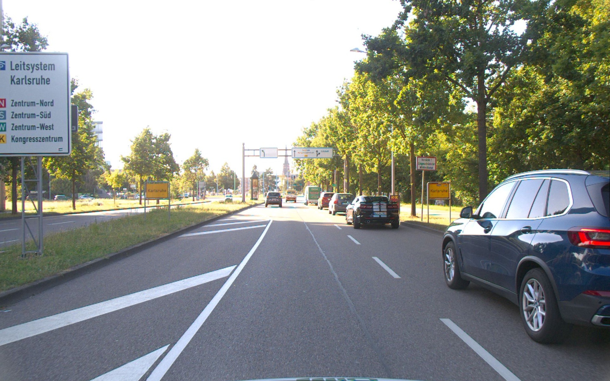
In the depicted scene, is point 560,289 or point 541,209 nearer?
point 560,289

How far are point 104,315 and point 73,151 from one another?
5.14 meters

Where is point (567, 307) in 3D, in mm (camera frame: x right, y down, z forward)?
(2449, 1094, 4887)

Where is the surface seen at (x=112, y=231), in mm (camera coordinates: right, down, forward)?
(-6556, 1406, 17016)

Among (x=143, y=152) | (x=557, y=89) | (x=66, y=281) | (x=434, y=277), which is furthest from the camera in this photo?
(x=143, y=152)

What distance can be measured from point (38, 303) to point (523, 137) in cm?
3065

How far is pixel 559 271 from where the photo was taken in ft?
17.1

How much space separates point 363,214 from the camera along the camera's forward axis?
66.6 feet

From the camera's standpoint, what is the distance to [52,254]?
11.0 meters

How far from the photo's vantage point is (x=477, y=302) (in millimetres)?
7285

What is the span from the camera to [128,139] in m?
67.1

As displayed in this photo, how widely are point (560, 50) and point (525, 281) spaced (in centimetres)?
663

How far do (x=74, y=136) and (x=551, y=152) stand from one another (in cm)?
2715

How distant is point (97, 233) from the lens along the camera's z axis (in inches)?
584

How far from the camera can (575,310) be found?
187 inches

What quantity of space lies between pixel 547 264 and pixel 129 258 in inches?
358

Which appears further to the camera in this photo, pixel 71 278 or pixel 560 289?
pixel 71 278

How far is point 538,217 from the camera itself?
5616 millimetres

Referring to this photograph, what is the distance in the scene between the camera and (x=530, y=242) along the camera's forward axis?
562 cm

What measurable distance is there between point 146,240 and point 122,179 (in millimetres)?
47272

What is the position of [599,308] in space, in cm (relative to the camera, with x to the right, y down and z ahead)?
(246, 98, 437)

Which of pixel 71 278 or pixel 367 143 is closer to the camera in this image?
pixel 71 278

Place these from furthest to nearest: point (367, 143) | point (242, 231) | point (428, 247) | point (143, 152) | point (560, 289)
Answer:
point (143, 152) → point (367, 143) → point (242, 231) → point (428, 247) → point (560, 289)
